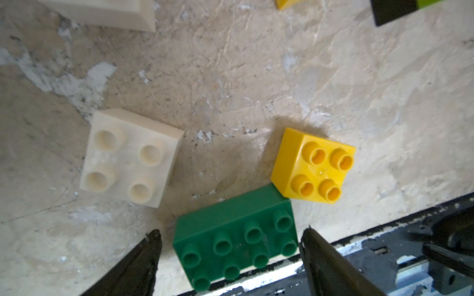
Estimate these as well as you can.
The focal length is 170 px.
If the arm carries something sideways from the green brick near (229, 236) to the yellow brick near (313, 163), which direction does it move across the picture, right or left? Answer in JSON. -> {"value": "right"}
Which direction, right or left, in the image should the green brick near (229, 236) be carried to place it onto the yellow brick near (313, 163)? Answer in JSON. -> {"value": "right"}
